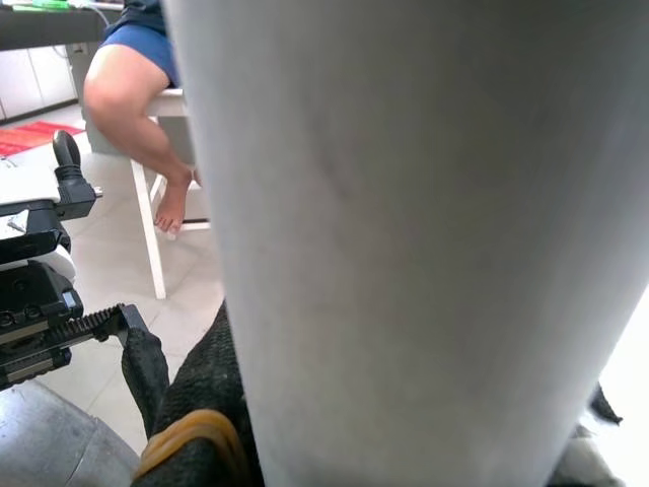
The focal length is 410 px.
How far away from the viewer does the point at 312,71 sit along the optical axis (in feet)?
0.14

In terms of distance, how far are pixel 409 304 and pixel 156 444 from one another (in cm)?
4.4

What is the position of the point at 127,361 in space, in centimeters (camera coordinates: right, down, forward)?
(-9.5, 6.0, 19.8)

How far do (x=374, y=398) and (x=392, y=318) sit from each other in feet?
0.04

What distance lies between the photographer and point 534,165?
0.135 ft

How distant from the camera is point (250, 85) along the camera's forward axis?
1.74 inches

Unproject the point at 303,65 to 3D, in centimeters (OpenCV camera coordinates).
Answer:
(-0.2, -1.8, 4.1)

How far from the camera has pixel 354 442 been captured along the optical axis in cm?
6.0

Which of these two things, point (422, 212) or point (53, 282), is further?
point (53, 282)

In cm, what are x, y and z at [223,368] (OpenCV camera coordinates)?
(-1.6, 2.1, 6.7)

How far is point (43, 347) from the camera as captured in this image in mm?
199

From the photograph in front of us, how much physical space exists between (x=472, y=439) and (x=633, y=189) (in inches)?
1.54

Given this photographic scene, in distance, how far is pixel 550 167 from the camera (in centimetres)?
4.1

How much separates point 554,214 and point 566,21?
18 millimetres

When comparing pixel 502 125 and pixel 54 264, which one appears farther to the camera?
pixel 54 264

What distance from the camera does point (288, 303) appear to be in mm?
53

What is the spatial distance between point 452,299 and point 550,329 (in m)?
0.01

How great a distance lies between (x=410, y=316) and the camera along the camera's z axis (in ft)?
0.16

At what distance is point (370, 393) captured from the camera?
56 mm

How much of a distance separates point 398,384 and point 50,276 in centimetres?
19.2

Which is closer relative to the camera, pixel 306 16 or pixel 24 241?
pixel 306 16
